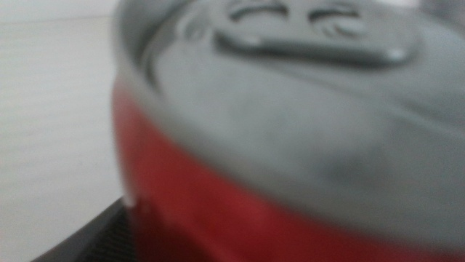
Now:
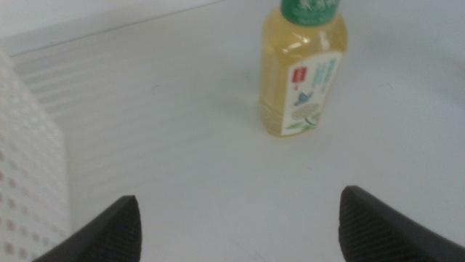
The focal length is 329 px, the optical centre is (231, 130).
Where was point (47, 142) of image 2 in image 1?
out of view
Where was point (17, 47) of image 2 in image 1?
out of view
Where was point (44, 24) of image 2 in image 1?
out of view
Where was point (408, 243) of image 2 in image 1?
on the gripper
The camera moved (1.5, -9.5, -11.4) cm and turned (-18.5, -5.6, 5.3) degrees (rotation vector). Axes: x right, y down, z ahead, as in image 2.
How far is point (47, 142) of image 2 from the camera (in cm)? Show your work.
In image 1: out of view, so can't triangulate
Depth by eye: about 30.2 cm
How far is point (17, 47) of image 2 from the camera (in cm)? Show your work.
In image 1: out of view, so can't triangulate
Depth by eye: about 42.5 cm
